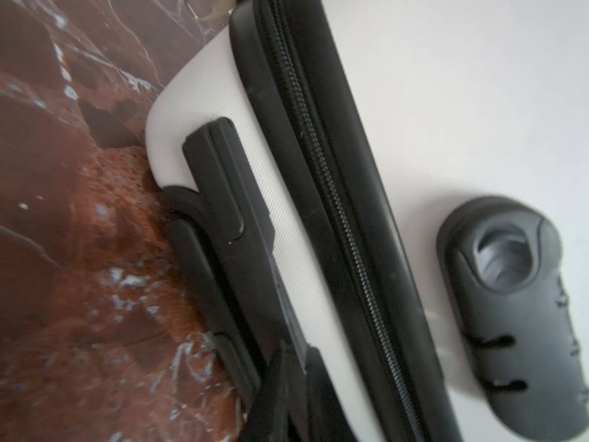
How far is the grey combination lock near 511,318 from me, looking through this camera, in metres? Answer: 0.077 metres.
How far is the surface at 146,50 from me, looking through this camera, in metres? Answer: 0.181 metres.
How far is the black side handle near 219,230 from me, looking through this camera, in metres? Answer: 0.103 metres.
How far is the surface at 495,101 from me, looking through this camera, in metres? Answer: 0.075 metres.
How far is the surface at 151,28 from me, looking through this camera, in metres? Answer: 0.192 metres.
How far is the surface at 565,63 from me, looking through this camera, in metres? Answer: 0.072 metres.
